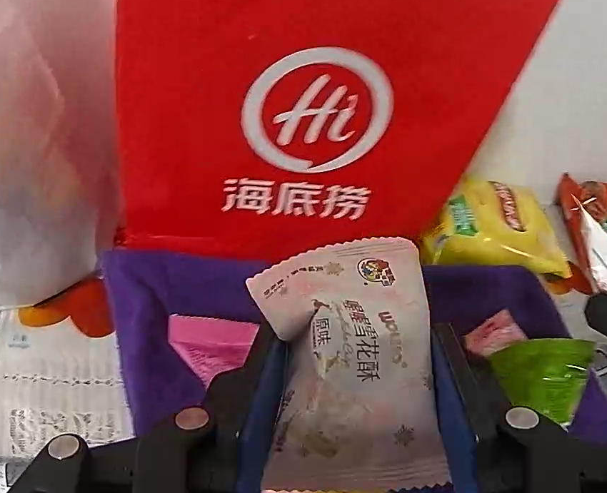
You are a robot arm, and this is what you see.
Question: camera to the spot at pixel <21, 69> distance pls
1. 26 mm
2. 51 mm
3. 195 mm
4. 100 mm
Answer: 3. 195 mm

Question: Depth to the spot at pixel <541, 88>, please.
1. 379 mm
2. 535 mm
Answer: 1. 379 mm

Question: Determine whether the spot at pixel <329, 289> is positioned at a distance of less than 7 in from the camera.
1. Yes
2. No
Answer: 1. Yes

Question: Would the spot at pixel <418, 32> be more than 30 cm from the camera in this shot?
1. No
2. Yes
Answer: 1. No

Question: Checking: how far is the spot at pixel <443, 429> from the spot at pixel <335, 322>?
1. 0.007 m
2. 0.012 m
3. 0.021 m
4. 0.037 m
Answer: 4. 0.037 m

